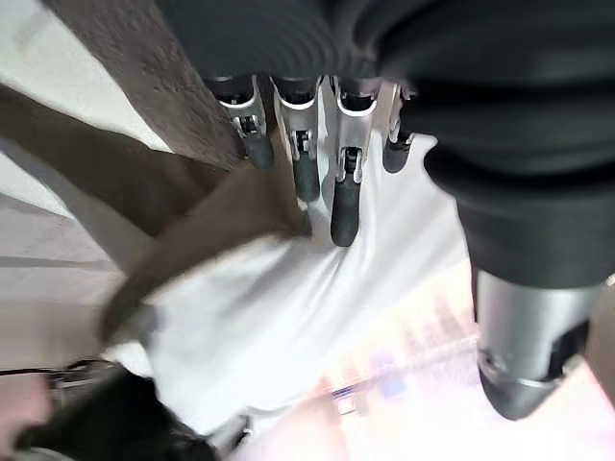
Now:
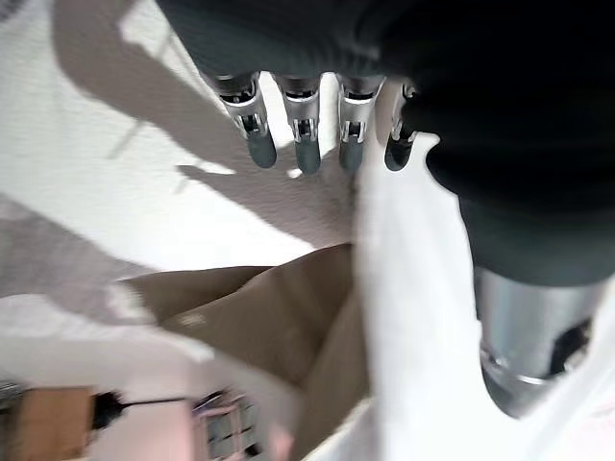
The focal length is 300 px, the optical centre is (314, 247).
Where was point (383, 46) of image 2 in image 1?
on the gripper
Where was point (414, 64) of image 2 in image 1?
on the gripper
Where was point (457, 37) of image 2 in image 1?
on the gripper
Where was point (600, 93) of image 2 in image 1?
on the gripper
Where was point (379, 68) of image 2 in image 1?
on the gripper
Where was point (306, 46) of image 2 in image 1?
on the gripper
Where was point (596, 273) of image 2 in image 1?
on the gripper
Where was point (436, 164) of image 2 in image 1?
on the gripper
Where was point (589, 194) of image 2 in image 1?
on the gripper
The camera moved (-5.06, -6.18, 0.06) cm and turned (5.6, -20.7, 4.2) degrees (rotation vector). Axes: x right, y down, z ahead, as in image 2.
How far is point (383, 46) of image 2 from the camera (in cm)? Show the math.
Match in image 1: it moves with the camera, so can't triangulate
Depth by eye ≈ 6.0 cm
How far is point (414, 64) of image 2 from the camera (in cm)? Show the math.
Match in image 1: it moves with the camera, so can't triangulate
Depth by eye ≈ 5.8 cm
